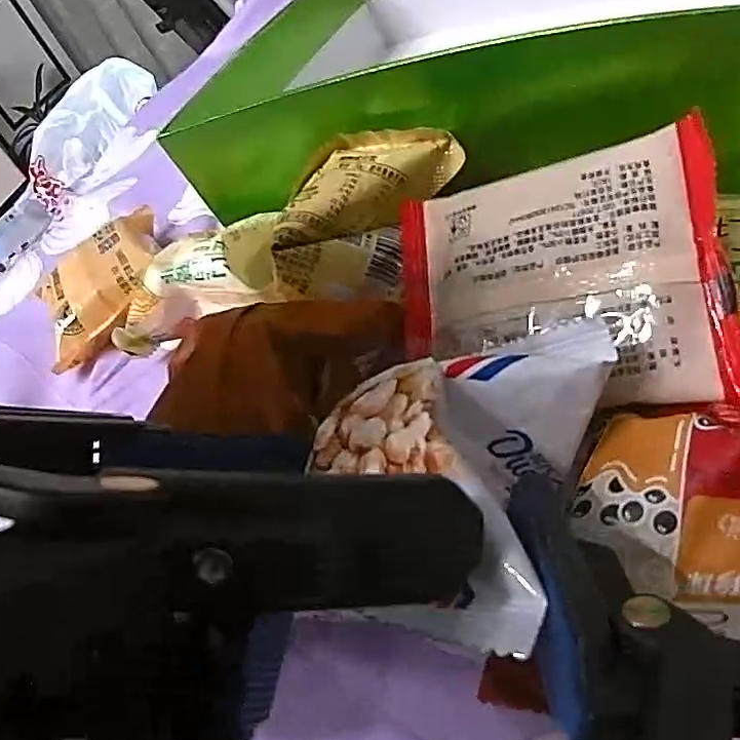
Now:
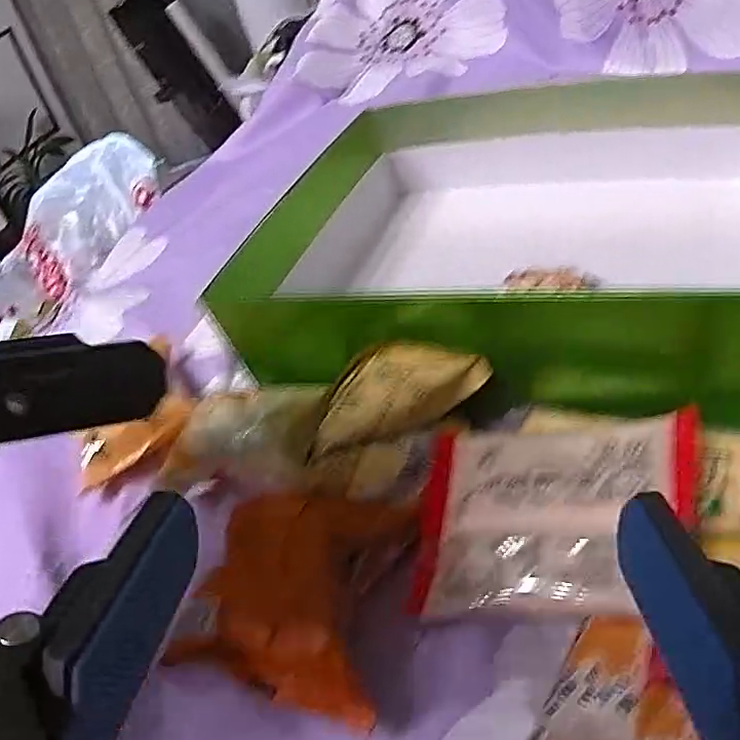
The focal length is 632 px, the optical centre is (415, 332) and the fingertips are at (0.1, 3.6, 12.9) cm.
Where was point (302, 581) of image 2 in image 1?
[249, 392]
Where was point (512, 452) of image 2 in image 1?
[489, 205]
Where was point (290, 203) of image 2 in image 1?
[262, 41]
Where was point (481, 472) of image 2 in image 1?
[457, 239]
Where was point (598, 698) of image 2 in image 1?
[626, 516]
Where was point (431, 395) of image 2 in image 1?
[400, 180]
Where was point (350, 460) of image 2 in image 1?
[308, 255]
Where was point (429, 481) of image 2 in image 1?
[405, 276]
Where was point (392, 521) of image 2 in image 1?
[359, 317]
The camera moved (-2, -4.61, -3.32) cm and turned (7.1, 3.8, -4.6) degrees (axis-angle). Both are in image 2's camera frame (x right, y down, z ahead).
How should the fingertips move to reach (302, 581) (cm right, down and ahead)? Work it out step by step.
In image 1: (249, 392)
Lens distortion: too large to triangulate
Depth by eye ≈ 18.0 cm
Right of the camera ≈ -3.4 cm
Down from the camera ≈ 7.6 cm
From the fingertips = (right, down, depth) − fingertips = (-3.4, 7.6, 18.0) − (0.1, 3.6, 12.9) = (-3.5, 4.0, 5.1) cm
If I closed now, would that point be between the fingertips? no
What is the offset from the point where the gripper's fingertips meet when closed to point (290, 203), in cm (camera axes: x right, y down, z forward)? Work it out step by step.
In image 1: (262, 41)
Lens distortion: too large to triangulate
Depth by eye ≈ 33.6 cm
Right of the camera ≈ -6.8 cm
Down from the camera ≈ -7.1 cm
From the fingertips = (right, down, depth) − fingertips = (-6.8, -7.1, 33.6) − (0.1, 3.6, 12.9) = (-6.9, -10.7, 20.7) cm
If I closed now, would that point be between the fingertips? no
